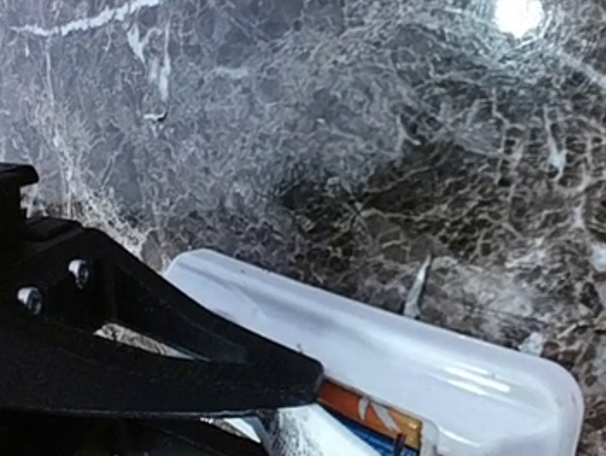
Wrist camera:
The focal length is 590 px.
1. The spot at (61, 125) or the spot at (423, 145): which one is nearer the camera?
The spot at (423, 145).
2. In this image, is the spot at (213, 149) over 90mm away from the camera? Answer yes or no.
Yes.
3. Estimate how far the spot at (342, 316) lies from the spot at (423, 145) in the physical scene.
42mm.
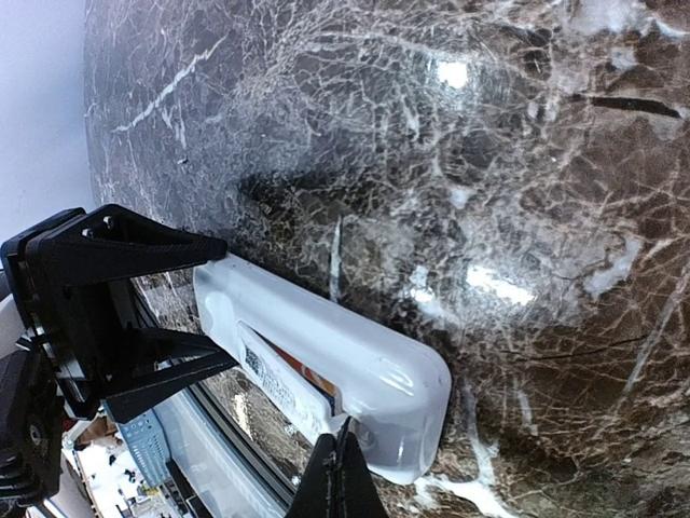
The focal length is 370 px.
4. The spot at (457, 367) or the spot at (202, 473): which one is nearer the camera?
The spot at (457, 367).
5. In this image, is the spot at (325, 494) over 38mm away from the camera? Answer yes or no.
Yes.
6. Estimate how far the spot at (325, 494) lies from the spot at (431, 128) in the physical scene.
83mm.
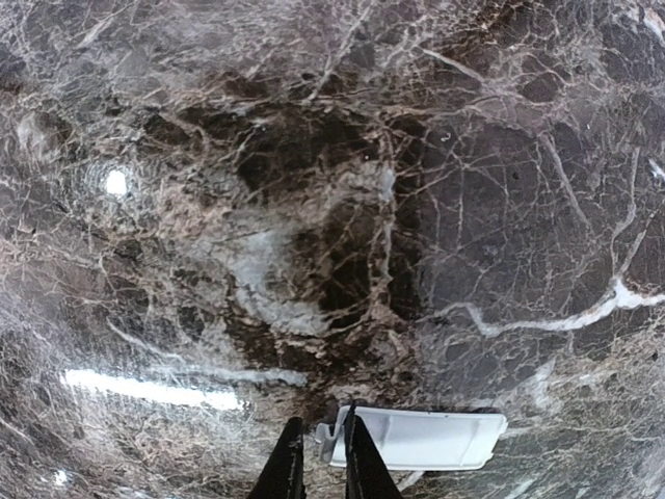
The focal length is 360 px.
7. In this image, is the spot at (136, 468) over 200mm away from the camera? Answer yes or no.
No.
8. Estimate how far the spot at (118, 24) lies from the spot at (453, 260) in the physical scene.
113mm.
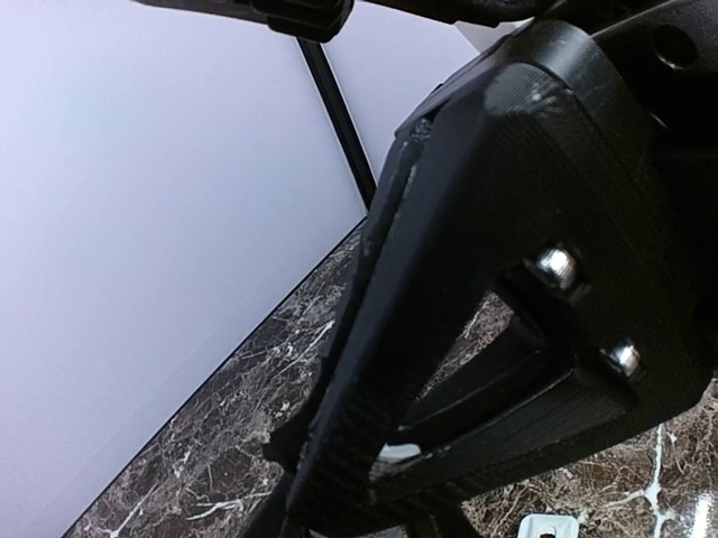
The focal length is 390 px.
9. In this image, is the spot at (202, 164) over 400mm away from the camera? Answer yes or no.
Yes.
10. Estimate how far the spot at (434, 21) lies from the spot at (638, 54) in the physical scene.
667mm.
